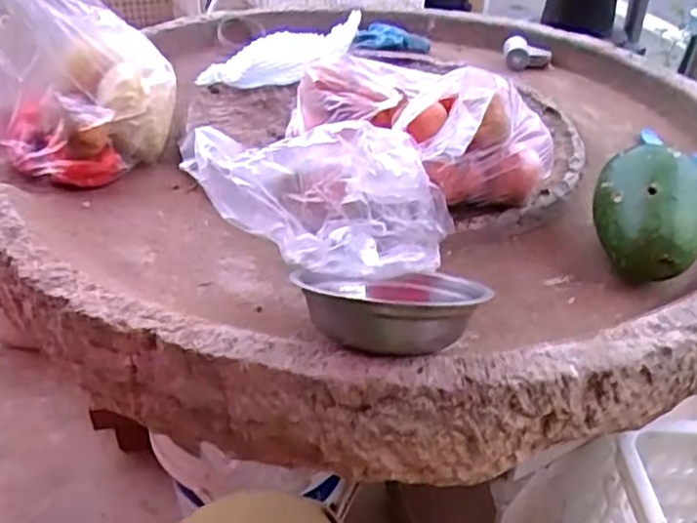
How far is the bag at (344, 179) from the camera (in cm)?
75.8
